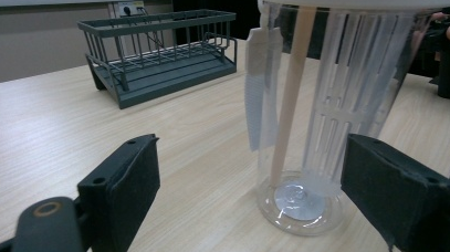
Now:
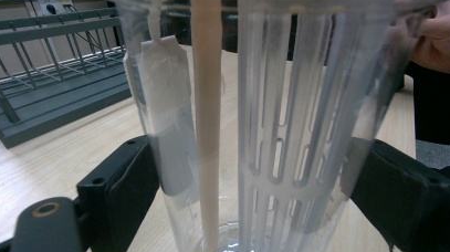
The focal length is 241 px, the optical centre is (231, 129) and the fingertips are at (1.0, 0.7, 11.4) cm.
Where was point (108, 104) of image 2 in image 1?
[187, 86]
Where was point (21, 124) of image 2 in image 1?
[130, 93]
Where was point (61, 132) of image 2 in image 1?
[156, 102]
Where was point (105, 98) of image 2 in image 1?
[186, 81]
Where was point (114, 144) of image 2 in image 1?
[195, 114]
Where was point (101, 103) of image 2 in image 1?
[182, 84]
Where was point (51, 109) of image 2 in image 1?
[149, 85]
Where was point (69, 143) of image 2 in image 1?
[162, 109]
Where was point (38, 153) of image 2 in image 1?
[142, 114]
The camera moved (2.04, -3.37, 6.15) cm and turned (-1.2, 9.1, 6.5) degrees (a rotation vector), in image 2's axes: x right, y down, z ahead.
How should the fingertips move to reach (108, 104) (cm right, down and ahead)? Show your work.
Same point in image 1: (187, 86)
Lens distortion: small
With the camera's turn undone = (187, 86) rotated by (1.2, -9.1, -6.5) degrees = (141, 86)
Disparity in x = 141 − 108 = 33 px
Pixels from centre = 141 − 231 = -90 px
Depth = (focal length × move right − pixels from centre × move ahead) ÷ disparity = (241 × 2.04 − (-90) × 6.15) ÷ 33 = (491.64 − (-553.5)) ÷ 33 = 1045.14 ÷ 33 = 31.7 cm
Right of the camera = (x − centre x) × depth ÷ focal length = (108 − 231) × 31.7 ÷ 241 = -16.2 cm
Down from the camera = (y − centre y) × depth ÷ focal length = (104 − 129) × 31.7 ÷ 241 = -3.3 cm
Offset = (right, down, depth) − fingertips = (-16.2, -3.3, 31.7) − (1.0, 0.7, 11.4) = (-17.2, -4.0, 20.3) cm
Would the fingertips close on that exact spot? no
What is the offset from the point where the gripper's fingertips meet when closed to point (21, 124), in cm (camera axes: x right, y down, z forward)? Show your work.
Same point in image 1: (130, 93)
Lens distortion: small
With the camera's turn undone = (130, 93) rotated by (1.2, -9.1, -6.5) degrees = (77, 99)
Disparity in x = 77 − 21 = 56 px
Pixels from centre = 77 − 231 = -154 px
Depth = (focal length × move right − pixels from centre × move ahead) ÷ disparity = (241 × 2.04 − (-154) × 6.15) ÷ 56 = (491.64 − (-947.1)) ÷ 56 = 1438.74 ÷ 56 = 25.7 cm
Right of the camera ≈ -22.6 cm
Down from the camera ≈ -0.6 cm
Offset = (right, down, depth) − fingertips = (-22.6, -0.6, 25.7) − (1.0, 0.7, 11.4) = (-23.6, -1.3, 14.3) cm
Would the fingertips close on that exact spot? no
